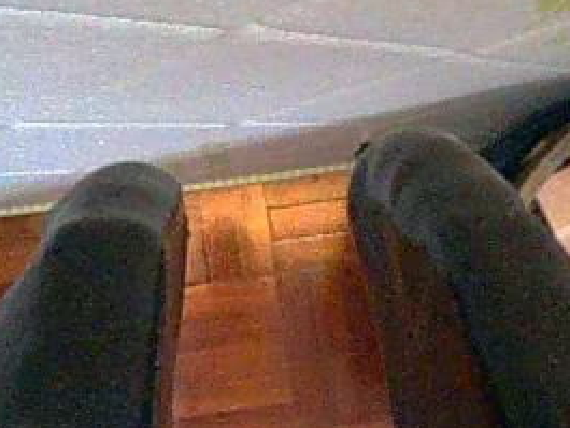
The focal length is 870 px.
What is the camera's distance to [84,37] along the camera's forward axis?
0.220m

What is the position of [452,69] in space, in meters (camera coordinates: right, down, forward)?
(0.065, -0.055, 0.338)

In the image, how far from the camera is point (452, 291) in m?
0.069

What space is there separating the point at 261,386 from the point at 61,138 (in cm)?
38.7

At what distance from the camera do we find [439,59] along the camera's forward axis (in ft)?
1.008

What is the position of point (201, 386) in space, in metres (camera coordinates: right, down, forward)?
(-0.069, 0.140, 0.692)

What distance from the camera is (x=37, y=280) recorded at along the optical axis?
72 millimetres

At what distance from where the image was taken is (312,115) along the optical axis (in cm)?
41.2

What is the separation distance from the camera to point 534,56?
33.9cm

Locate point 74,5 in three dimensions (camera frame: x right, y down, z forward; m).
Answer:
(-0.046, -0.045, 0.190)

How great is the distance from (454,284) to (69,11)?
0.487 feet

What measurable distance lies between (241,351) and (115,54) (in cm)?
47.7

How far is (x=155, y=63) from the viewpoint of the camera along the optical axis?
0.862ft

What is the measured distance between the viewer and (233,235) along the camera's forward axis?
693 mm

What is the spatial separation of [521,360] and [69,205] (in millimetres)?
50

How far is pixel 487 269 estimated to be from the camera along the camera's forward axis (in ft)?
0.226
